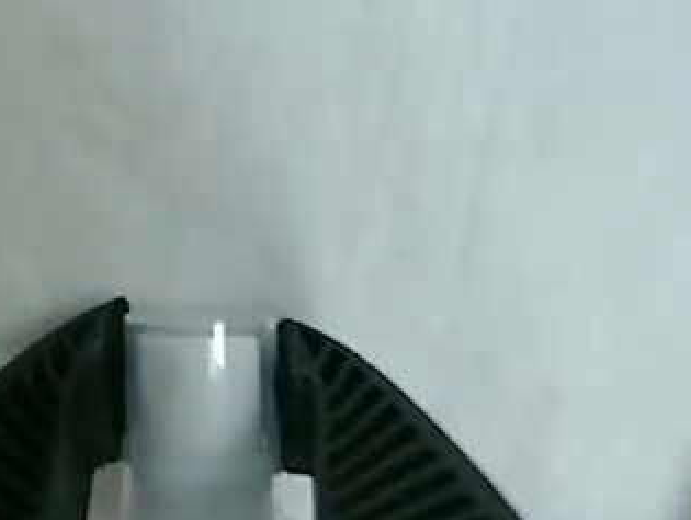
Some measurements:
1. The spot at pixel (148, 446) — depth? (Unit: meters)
0.128 m.
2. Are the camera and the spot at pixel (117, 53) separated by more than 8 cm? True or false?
True.
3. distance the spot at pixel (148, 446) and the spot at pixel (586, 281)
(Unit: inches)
2.9 in.
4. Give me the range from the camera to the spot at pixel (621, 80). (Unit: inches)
6.0 in.
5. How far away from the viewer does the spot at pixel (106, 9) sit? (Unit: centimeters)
13.7 cm.
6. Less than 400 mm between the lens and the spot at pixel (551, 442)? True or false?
True.
